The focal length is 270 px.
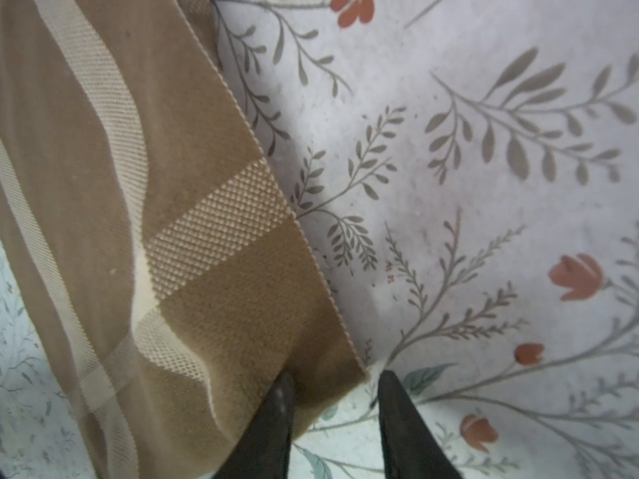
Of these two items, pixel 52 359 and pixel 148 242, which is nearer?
pixel 148 242

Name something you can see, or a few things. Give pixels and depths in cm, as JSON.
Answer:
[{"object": "scarf", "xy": [204, 289], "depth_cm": 10.5}]

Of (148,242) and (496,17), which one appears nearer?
(496,17)

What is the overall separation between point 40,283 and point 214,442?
0.177m

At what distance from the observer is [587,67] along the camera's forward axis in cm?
6.3

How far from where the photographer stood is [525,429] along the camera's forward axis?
8.1cm

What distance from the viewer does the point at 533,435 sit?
3.17 inches

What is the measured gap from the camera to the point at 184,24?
105 mm

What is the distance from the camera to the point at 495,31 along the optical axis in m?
0.071

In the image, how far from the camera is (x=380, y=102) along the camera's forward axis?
89 mm

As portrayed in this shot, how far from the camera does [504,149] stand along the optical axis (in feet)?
0.242

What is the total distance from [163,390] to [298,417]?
6.4 centimetres

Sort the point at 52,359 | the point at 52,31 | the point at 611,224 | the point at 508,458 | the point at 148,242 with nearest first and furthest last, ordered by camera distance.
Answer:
1. the point at 611,224
2. the point at 508,458
3. the point at 148,242
4. the point at 52,31
5. the point at 52,359

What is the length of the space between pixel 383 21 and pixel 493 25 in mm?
33

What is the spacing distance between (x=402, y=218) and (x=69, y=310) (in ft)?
0.713

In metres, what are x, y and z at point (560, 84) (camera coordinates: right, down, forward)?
(0.063, -0.038, 0.065)

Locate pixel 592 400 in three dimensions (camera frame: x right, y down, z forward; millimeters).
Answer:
(78, 43, 72)

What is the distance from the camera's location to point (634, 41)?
5.8 cm
